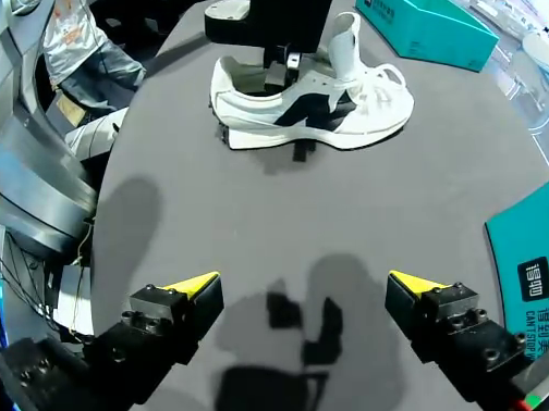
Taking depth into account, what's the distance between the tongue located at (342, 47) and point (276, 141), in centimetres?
Looks like 15.5 centimetres.
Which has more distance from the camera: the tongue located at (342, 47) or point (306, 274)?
That's point (306, 274).
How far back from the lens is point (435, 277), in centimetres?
It's 22.5 centimetres away.
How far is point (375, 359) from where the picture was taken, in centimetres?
It's about 20.0 centimetres away.
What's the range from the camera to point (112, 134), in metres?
The camera is 0.680 metres from point (112, 134).
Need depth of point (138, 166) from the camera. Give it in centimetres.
It's roughly 33.2 centimetres from the lens.
